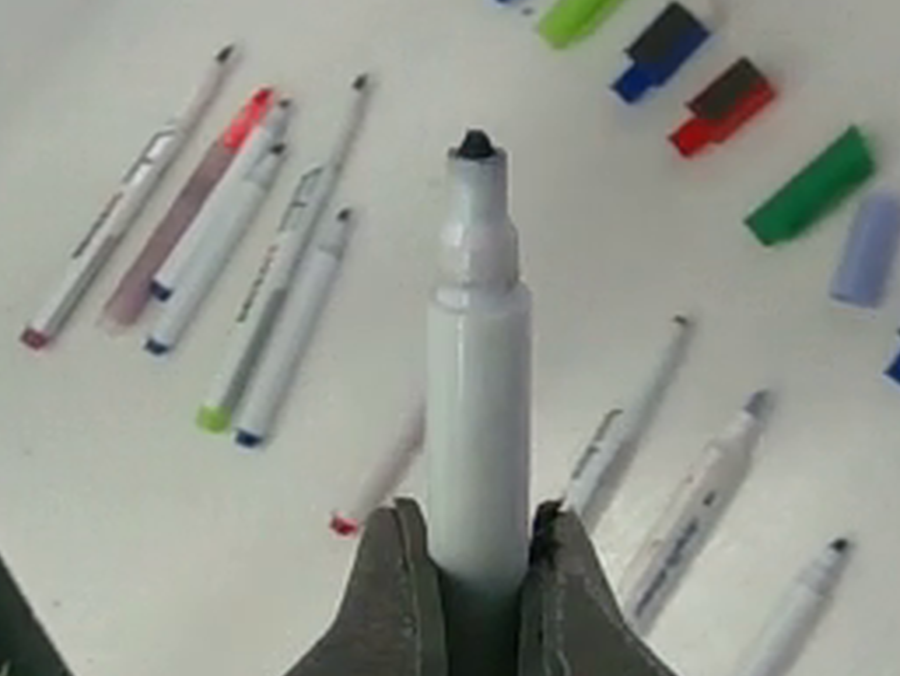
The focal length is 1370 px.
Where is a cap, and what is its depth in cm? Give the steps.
Position in the image: (663, 50)
Edges: (616, 94), (695, 15)
Size in pixels = sqrt((695 - 616)^2 + (94 - 15)^2) = 112 px
Actual size: about 3.4 cm
Depth = focal length * actual size / size in pixels = 1370 * 3.4 / 112 = 41.6 cm
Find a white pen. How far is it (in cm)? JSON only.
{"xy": [478, 352], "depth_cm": 11.1}
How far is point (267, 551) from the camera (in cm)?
45.5
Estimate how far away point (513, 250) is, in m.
0.111
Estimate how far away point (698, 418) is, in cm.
40.0
